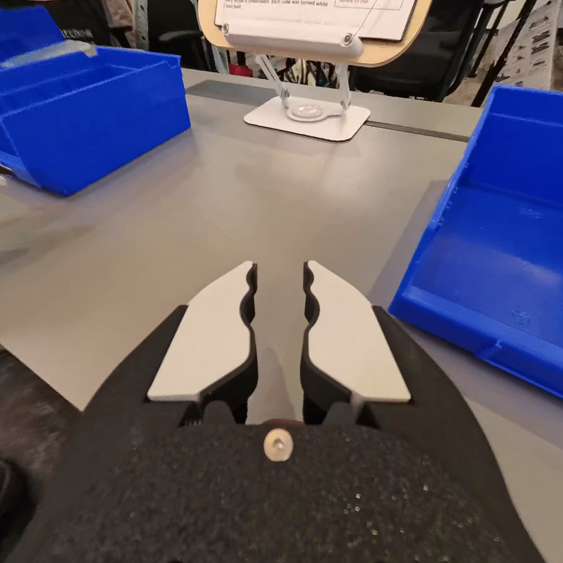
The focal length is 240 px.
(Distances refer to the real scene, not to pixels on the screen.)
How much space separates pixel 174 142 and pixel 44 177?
0.681 feet

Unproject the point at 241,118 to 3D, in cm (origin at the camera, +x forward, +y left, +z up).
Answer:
(48.9, 8.3, 33.7)

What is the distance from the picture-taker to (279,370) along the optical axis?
0.615 feet

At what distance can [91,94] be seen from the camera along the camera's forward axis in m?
0.306

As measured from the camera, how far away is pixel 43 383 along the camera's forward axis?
0.794 feet

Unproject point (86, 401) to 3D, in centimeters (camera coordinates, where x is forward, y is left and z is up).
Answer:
(17.7, 14.7, -9.0)

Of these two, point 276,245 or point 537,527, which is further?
point 276,245

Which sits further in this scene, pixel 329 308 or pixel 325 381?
pixel 329 308

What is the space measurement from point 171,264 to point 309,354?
0.226 meters

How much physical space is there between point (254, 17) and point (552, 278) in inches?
19.62

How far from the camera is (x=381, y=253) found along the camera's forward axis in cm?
25.8

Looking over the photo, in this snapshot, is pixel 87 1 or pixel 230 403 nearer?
pixel 230 403

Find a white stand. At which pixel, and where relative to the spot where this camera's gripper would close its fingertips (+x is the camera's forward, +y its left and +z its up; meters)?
(307, 122), offset (0.318, -0.052, 0.302)

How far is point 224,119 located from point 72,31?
40.52 inches

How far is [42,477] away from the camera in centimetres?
18.8

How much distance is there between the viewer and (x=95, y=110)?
31.6cm

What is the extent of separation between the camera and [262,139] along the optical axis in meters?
0.432

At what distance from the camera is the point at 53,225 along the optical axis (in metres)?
0.300
